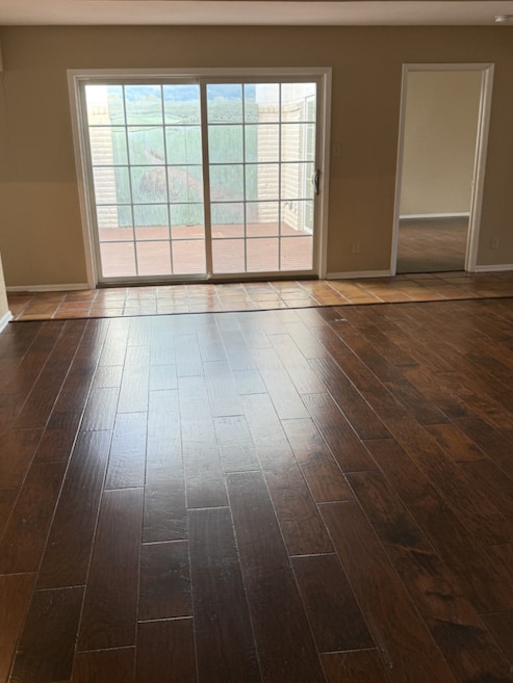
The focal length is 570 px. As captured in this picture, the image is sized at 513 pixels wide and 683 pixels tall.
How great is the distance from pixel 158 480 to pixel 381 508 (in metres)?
0.98

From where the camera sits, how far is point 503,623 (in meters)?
1.84

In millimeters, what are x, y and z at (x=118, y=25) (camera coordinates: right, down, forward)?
(-1282, -2929, 5116)

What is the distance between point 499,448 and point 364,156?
3911mm

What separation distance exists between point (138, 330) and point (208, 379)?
1219 mm

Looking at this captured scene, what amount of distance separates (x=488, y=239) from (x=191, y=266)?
3320mm

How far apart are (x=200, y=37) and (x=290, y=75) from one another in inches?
37.4

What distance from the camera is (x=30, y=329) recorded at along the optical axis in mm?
4674

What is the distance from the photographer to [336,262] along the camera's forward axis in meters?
6.20

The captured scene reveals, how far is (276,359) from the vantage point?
3.99m

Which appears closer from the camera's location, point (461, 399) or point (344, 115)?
point (461, 399)

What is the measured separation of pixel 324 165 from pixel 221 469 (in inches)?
160

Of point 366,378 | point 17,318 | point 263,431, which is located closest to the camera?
point 263,431

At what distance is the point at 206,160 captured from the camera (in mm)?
5709

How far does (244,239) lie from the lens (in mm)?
6063

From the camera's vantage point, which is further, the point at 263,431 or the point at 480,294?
the point at 480,294

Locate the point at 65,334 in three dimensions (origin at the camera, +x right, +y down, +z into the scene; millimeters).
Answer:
(-1555, -60, 4541)

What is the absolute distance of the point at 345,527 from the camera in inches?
89.6

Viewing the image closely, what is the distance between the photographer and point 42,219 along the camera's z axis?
5.59m

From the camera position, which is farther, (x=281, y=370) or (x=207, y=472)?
(x=281, y=370)

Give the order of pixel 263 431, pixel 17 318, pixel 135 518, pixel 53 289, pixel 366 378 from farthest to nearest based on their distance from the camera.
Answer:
pixel 53 289 → pixel 17 318 → pixel 366 378 → pixel 263 431 → pixel 135 518

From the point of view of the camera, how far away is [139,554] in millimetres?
2125

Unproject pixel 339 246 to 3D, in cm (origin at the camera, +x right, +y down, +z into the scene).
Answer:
(90, -103, 614)
